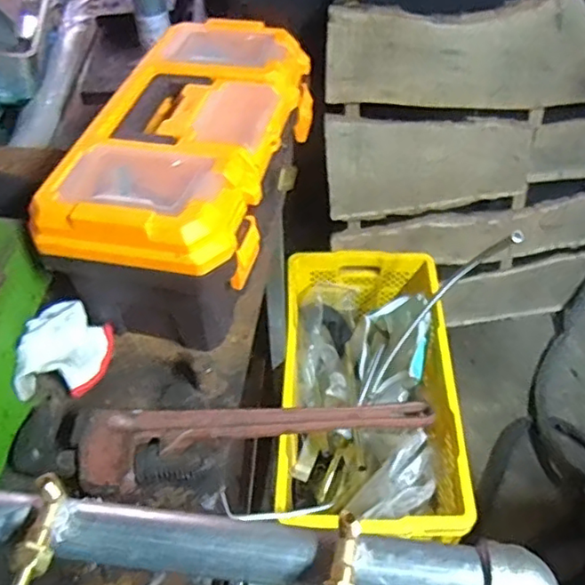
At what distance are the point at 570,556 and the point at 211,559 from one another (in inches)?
46.33

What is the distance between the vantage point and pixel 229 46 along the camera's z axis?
0.765 metres

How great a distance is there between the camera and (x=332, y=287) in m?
1.414

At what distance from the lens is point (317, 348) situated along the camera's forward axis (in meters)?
1.377

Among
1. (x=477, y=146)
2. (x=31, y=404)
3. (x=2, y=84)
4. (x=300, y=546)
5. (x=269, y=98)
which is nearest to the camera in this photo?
(x=300, y=546)

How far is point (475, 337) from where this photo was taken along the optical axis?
1584mm

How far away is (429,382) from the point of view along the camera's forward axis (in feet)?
4.160

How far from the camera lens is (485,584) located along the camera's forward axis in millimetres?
304

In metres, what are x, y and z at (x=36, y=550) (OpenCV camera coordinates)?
(-0.129, 0.130, 0.306)

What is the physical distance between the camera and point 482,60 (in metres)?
1.154

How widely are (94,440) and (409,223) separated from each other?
0.974 m

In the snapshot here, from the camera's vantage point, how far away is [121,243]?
558 mm

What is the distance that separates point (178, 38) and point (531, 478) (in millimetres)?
1149

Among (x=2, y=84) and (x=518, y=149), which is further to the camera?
(x=2, y=84)

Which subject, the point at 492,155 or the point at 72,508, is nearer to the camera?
the point at 72,508

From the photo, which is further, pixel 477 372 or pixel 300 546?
pixel 477 372

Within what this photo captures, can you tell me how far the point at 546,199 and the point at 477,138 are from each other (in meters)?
0.253

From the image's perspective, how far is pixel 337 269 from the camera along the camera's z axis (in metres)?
1.388

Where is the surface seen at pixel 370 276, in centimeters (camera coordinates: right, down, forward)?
(18.1, -3.6, 141.0)

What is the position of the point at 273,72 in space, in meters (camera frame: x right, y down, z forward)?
(-0.023, -0.261, 0.719)

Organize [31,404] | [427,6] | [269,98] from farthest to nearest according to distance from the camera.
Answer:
[427,6]
[269,98]
[31,404]

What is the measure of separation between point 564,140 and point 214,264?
3.331 feet

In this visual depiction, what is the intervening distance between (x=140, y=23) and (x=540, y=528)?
4.279 feet
